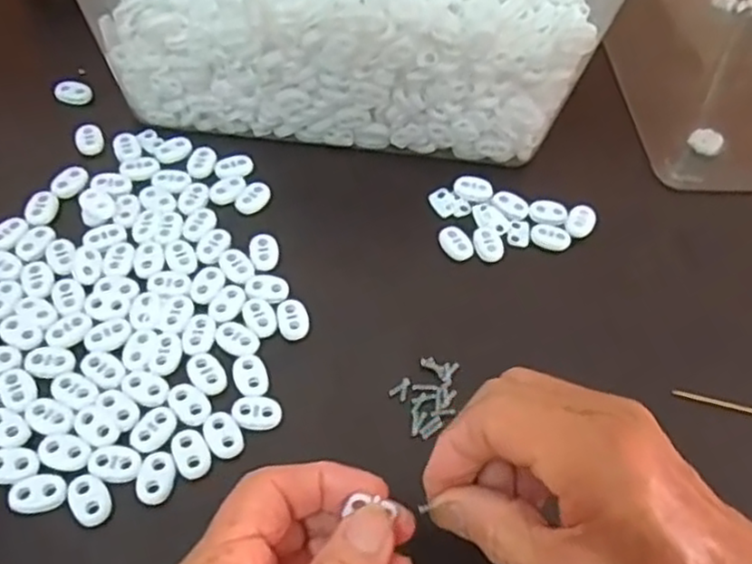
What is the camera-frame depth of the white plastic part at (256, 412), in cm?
32.7
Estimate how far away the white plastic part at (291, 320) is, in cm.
35.8
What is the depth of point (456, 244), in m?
0.395
